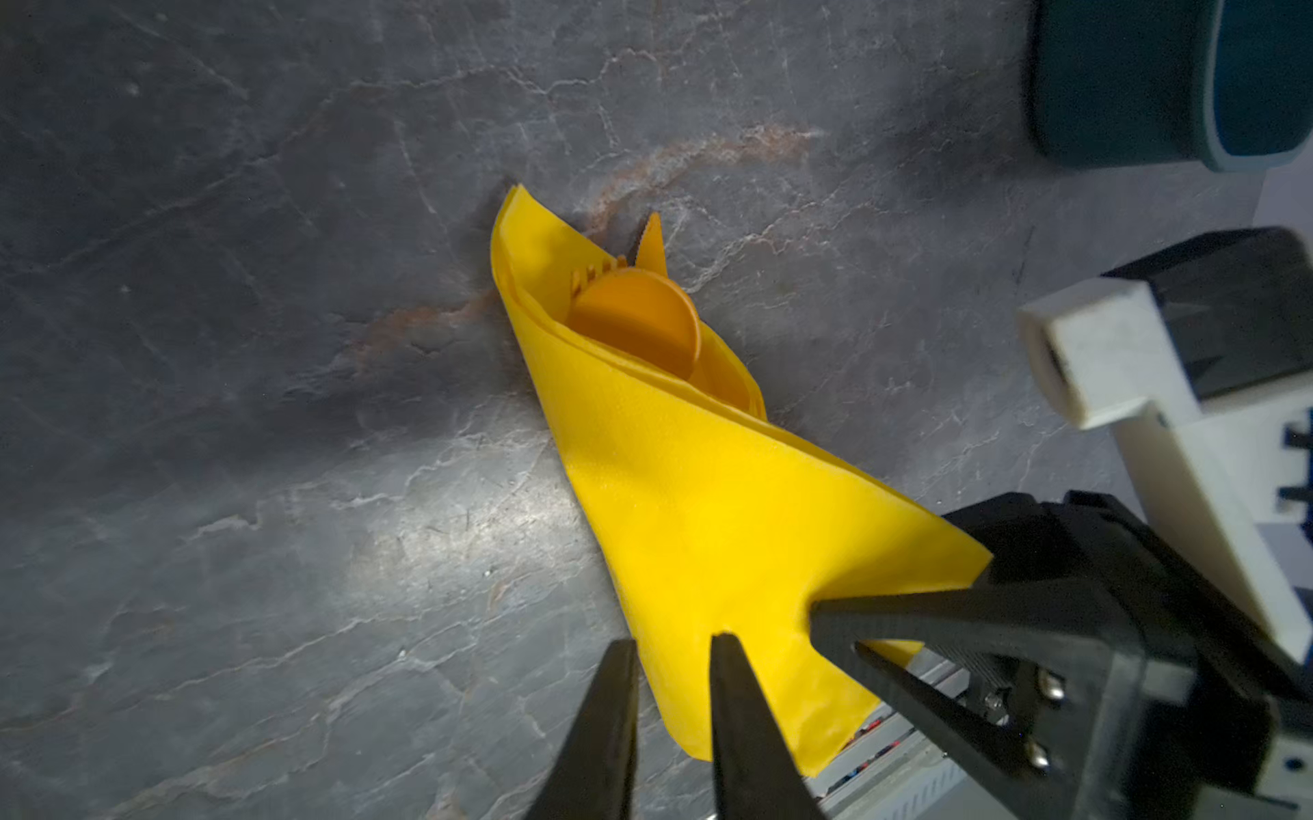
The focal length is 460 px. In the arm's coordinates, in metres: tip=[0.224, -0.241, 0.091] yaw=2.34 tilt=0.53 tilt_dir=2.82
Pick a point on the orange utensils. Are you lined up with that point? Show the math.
Orange utensils: at (633, 320)
Going straight down, the gripper lands at: (555, 510)
Gap right in the image ≈ 0.022 m
Gap up in the image ≈ 0.063 m
Image right, in the arm's axes = (cos(yaw), sin(yaw)) = (cos(2.34), sin(2.34)) = (-0.696, 0.718)
Image up, in the arm's axes = (-sin(yaw), cos(yaw)) = (-0.718, -0.696)
Move = gap right * image right + gap up * image up = 0.022 * (-0.696, 0.718) + 0.063 * (-0.718, -0.696) = (-0.061, -0.028) m
New position = tip + move = (0.224, -0.241) + (-0.061, -0.028) = (0.163, -0.269) m
Length of the move = sqrt((-0.061)^2 + (-0.028)^2) = 0.067 m
Lined up (within 0.02 m)? 0.067 >= 0.02, so no
